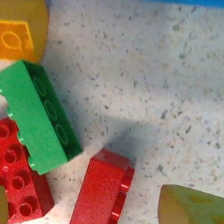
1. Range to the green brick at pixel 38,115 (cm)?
15.9 centimeters
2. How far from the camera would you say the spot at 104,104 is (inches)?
7.3 inches
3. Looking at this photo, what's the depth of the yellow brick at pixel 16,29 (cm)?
17.2 centimeters
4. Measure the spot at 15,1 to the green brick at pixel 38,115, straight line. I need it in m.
0.075 meters
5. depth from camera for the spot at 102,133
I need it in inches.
7.3 inches
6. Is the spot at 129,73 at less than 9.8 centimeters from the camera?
Nope
